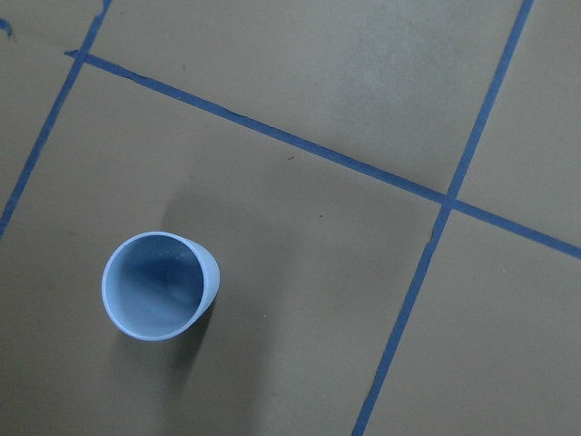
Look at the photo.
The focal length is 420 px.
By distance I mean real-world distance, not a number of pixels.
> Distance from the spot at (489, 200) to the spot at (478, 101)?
10cm
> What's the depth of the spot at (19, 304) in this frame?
41cm
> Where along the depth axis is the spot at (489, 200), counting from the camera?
41cm
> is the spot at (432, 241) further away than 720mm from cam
no
